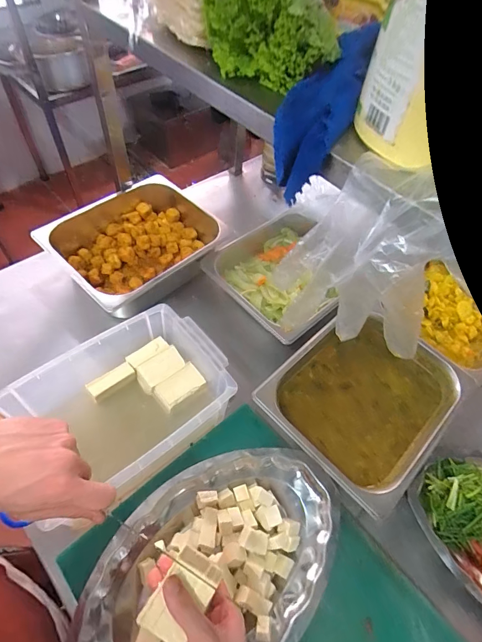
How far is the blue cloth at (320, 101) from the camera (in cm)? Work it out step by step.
Opposite edges: (378, 25), (277, 184)
Physical size ≈ 21.3 cm
Size in the image = sqrt((378 - 277)^2 + (184 - 25)^2) = 188 px
Focal length ≈ 370 px
Distance from the camera = focal length * physical size / size in the image = 370 * 21.3 / 188 = 41.9 cm
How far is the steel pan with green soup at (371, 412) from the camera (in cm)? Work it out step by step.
Opposite edges: (272, 373), (402, 496)
Physical size ≈ 32.9 cm
Size in the image = sqrt((402 - 272)^2 + (496 - 373)^2) = 179 px
Distance from the camera = focal length * physical size / size in the image = 370 * 32.9 / 179 = 68.0 cm
